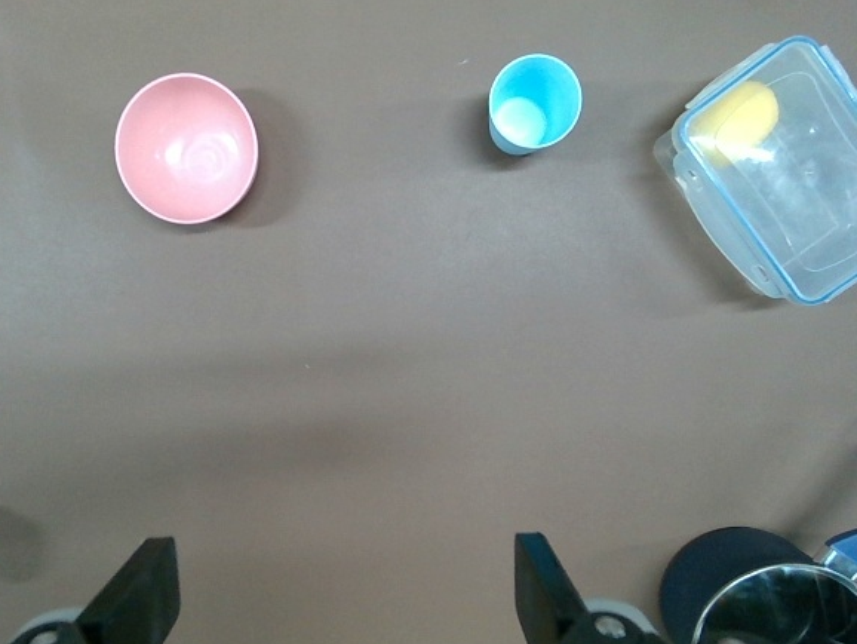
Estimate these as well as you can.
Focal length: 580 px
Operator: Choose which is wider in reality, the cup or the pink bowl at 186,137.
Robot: pink bowl
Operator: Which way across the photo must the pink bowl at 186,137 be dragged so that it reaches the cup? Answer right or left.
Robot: right
